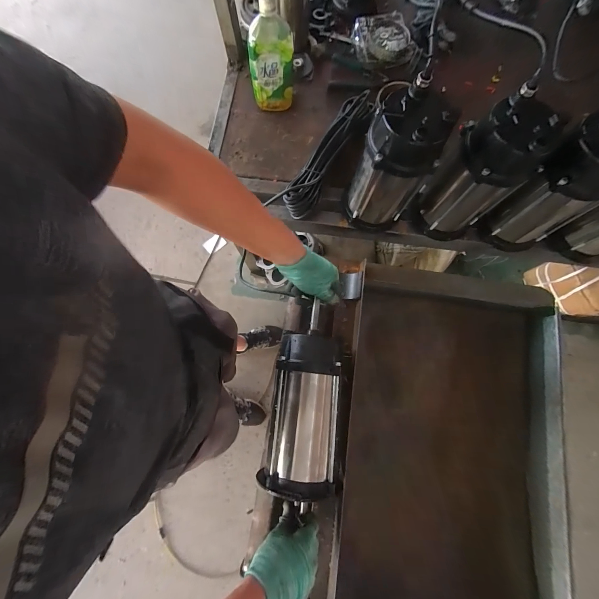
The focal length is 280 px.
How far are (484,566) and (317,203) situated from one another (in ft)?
2.91

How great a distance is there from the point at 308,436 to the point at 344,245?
3.672ft

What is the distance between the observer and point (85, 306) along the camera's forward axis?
0.673ft

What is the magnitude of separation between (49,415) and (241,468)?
4.184 ft

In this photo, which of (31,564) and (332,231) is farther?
(332,231)

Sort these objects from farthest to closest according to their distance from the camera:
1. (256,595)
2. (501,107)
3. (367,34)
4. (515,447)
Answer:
1. (367,34)
2. (515,447)
3. (501,107)
4. (256,595)

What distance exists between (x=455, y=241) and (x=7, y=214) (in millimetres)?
730

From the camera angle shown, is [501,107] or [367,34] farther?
[367,34]

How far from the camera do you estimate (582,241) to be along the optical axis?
603mm

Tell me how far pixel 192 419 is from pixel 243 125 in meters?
0.70

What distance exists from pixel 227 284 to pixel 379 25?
1.17 meters

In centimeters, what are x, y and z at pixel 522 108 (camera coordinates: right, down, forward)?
(33.5, -28.7, 41.9)

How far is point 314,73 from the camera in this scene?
2.513 feet

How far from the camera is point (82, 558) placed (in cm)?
22.7

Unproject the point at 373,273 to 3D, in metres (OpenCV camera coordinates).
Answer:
(0.168, -0.060, 0.630)

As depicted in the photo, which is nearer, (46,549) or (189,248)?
(46,549)

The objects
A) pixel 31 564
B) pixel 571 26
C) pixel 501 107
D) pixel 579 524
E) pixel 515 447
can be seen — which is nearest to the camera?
pixel 31 564

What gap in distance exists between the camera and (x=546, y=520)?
1.838ft

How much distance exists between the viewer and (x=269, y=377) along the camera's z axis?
133.3 cm

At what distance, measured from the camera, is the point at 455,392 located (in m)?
0.75

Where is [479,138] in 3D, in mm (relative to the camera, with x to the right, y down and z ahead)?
(305, -272, 471)

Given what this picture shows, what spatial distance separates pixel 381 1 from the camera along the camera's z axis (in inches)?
32.00

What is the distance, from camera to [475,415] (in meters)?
0.72
